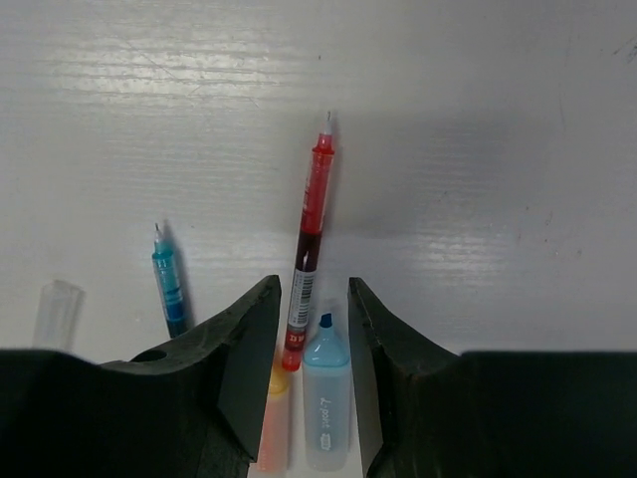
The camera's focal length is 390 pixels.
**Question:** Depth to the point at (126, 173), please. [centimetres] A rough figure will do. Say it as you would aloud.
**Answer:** sixteen centimetres

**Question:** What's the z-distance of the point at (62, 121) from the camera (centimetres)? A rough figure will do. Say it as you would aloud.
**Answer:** fifteen centimetres

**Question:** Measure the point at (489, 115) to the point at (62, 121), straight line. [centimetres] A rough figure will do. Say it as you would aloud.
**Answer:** seventeen centimetres

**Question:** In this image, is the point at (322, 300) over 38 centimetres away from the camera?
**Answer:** no

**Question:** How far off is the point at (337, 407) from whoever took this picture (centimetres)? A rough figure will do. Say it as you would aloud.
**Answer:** twenty centimetres

